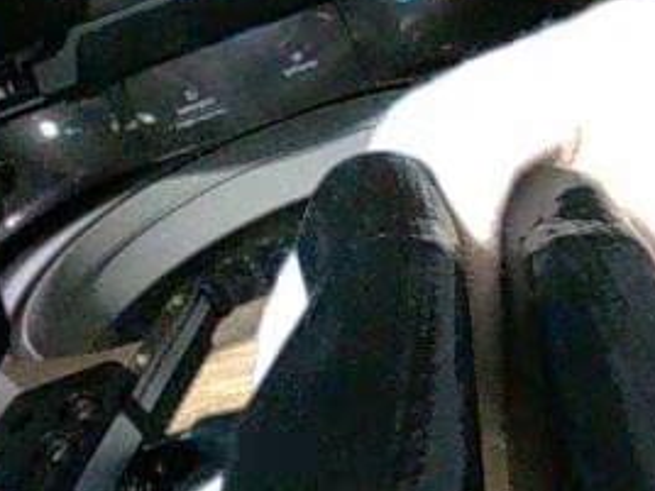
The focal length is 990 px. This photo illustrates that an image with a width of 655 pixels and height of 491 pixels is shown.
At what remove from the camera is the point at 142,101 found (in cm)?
77.4

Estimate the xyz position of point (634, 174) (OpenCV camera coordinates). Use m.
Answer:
(0.032, -0.007, 0.100)

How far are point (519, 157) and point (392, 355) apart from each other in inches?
1.35

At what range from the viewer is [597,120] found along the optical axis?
0.10 meters

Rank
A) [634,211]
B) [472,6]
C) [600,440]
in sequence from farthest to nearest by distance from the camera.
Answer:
[472,6] → [634,211] → [600,440]

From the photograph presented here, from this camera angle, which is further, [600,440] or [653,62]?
[653,62]

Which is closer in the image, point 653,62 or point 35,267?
point 653,62

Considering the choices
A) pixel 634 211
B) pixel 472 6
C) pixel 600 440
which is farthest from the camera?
pixel 472 6

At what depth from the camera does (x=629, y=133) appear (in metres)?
0.10

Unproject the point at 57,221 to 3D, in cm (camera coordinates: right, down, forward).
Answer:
(-21.4, -2.1, 80.9)

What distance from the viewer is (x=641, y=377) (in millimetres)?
65

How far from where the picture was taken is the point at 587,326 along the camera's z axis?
70 millimetres

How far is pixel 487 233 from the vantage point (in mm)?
88

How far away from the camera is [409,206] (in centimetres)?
8.2

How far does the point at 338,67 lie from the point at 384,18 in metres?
0.05

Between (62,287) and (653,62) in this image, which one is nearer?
(653,62)

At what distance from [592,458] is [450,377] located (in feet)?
0.03

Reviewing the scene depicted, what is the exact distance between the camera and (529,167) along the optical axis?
0.307 ft

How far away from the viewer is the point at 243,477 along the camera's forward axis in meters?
0.07

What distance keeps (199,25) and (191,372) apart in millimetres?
545

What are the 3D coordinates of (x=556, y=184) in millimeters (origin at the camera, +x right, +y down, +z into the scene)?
(21, -6, 90)

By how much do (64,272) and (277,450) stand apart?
738 millimetres
